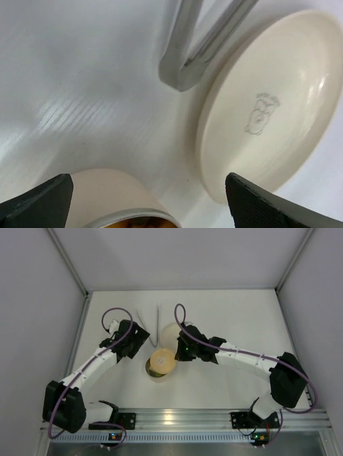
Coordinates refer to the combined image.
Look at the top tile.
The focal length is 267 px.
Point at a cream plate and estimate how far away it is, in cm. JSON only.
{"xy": [274, 105], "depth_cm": 27.8}
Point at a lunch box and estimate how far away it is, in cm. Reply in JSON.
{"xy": [128, 207], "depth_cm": 16.1}
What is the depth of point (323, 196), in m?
0.485
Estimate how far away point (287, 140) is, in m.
0.319
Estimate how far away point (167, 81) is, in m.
0.203
